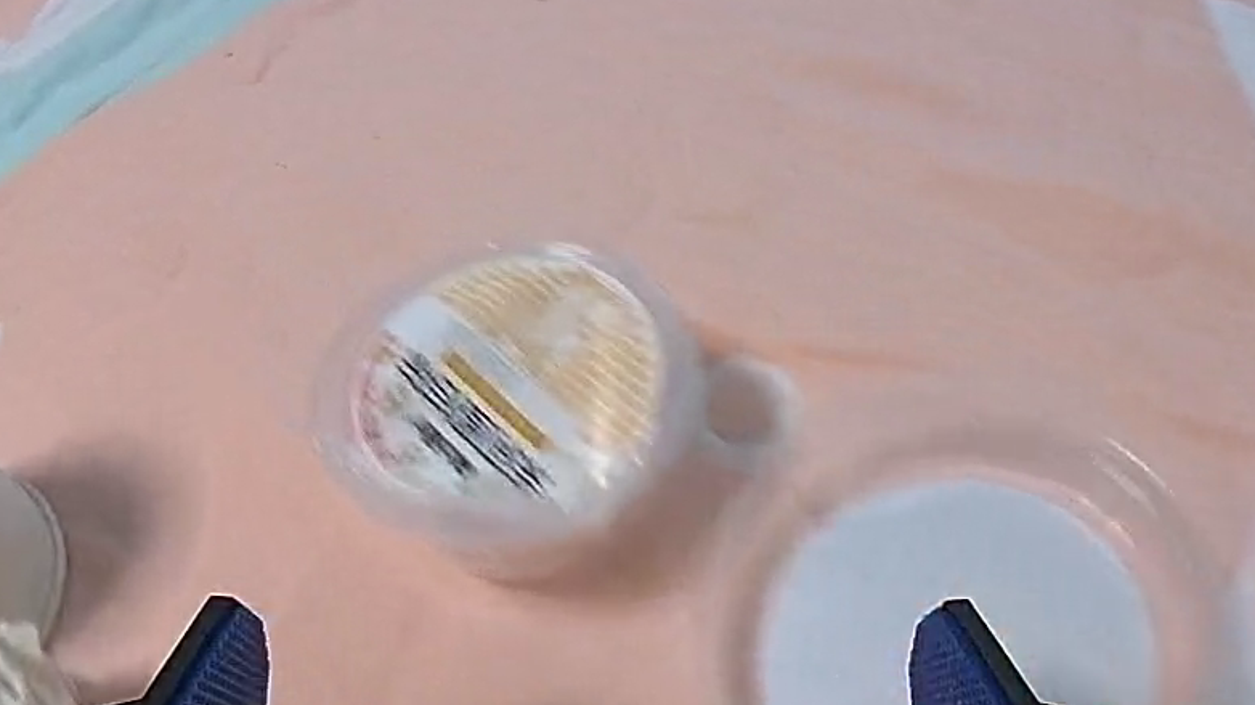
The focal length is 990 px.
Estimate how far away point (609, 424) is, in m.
0.171
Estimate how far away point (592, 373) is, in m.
0.176
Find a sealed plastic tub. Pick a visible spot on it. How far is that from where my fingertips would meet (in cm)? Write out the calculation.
Where the fingertips would meet: pixel (594, 624), depth ≈ 12.9 cm
Sealed plastic tub: pixel (517, 400), depth ≈ 17.6 cm
Ahead = object depth - fingertip depth = 17.6 - 12.9 = 4.7 cm
Right of the fingertips ≈ -1.3 cm
Down from the fingertips ≈ -2.8 cm
Total distance = √(ahead² + right² + down²) = √(4.7² + (-1.3)² + (-2.8)²) = 5.6 cm
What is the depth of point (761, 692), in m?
0.162
